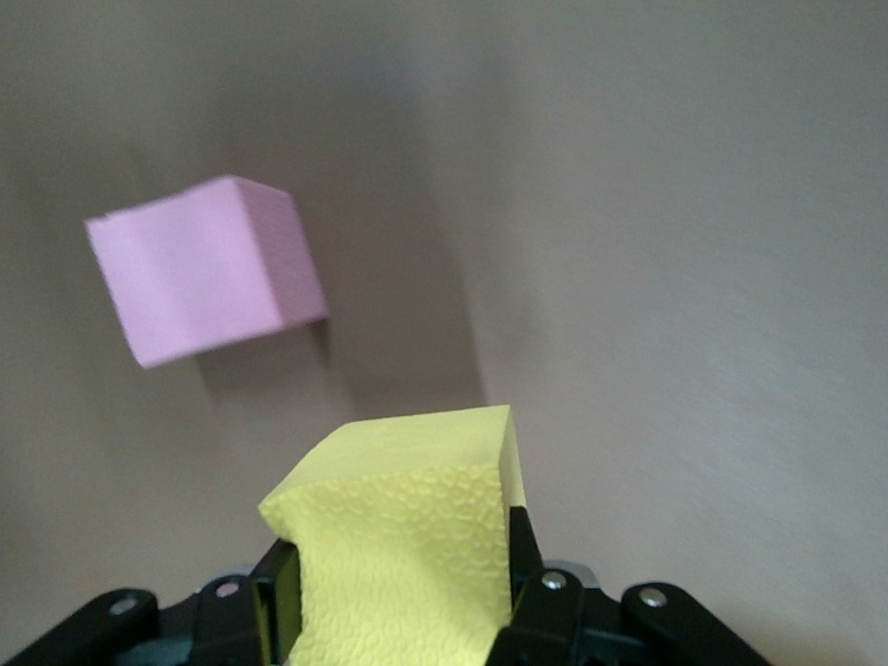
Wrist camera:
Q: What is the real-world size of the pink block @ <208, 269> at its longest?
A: about 8.1 centimeters
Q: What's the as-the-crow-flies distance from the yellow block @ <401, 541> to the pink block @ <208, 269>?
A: about 12.8 centimeters
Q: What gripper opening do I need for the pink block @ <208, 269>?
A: about 5.8 centimeters
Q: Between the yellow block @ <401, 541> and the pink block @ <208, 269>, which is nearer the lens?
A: the yellow block
